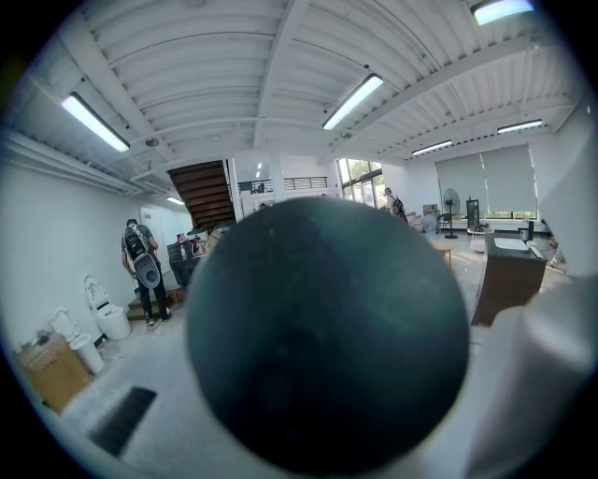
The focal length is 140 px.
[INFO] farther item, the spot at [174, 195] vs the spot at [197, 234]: spot at [174, 195]
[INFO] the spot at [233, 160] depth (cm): 258
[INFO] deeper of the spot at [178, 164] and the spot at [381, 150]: spot at [381, 150]
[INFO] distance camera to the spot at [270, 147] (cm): 263
